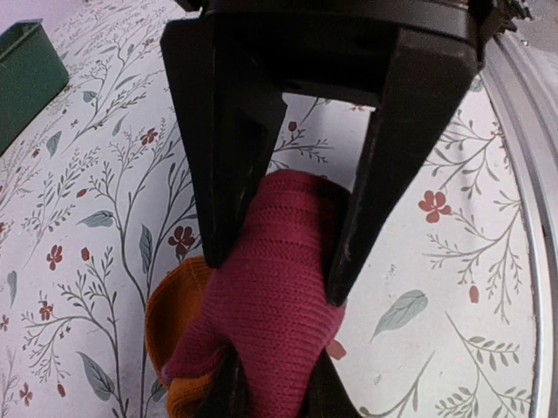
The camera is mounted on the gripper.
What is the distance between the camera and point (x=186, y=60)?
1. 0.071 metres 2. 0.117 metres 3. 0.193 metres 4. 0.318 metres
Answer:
1
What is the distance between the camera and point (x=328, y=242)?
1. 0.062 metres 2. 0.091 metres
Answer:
2
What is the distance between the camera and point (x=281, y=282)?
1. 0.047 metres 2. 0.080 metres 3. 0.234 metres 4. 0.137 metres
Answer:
2
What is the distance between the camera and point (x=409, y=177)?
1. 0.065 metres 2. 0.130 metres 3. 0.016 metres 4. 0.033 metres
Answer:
1
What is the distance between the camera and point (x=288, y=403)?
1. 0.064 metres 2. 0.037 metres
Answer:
1
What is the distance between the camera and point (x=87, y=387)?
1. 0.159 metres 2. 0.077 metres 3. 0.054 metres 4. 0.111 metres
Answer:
4
